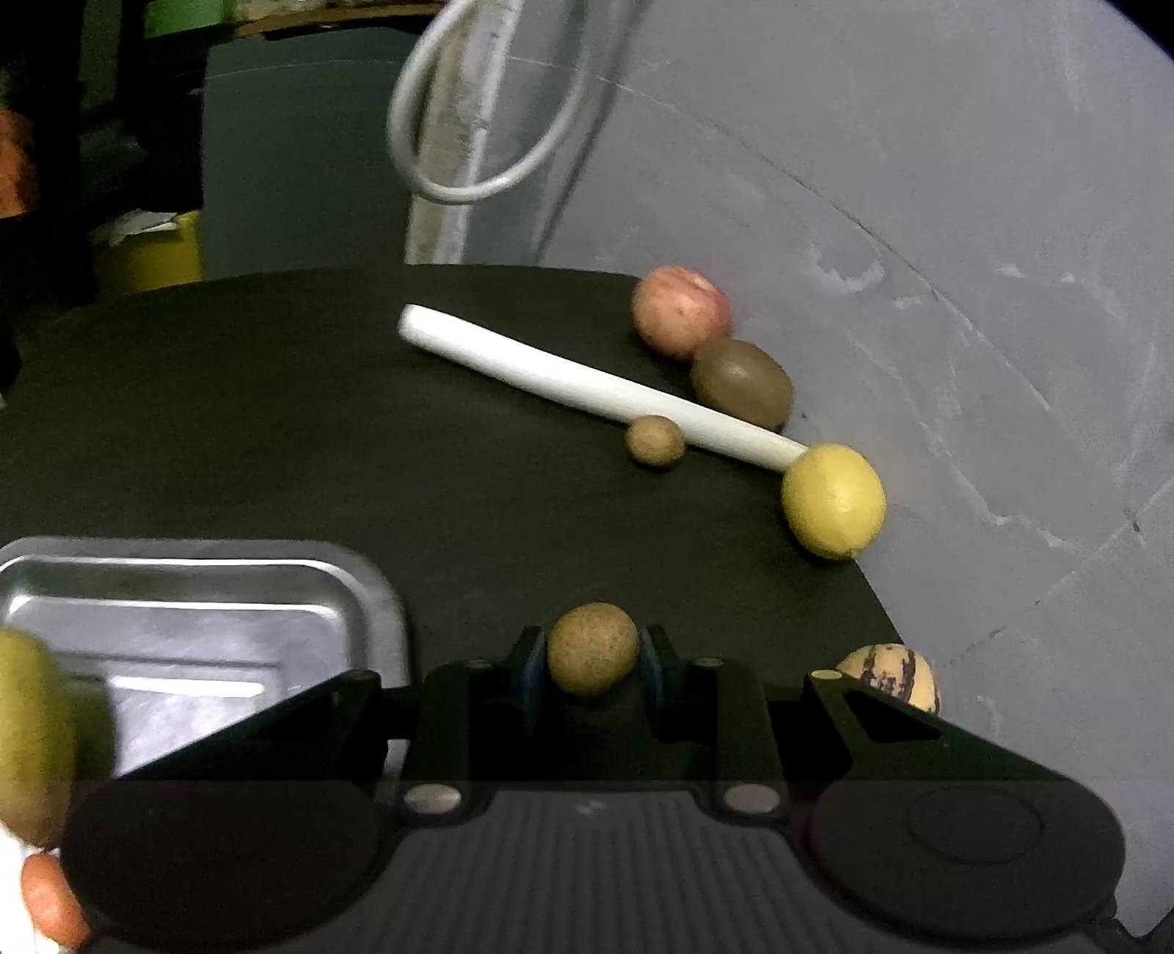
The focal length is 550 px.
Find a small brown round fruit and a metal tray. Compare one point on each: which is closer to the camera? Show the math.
Small brown round fruit: pixel (654, 439), depth ≈ 26.6 cm
Metal tray: pixel (197, 634), depth ≈ 15.7 cm
Comparison: 15.7 < 26.6
Answer: metal tray
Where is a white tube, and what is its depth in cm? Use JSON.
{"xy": [540, 372], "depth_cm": 27.6}
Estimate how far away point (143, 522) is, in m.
0.174
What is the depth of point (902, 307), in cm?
24.0
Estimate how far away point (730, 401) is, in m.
0.300
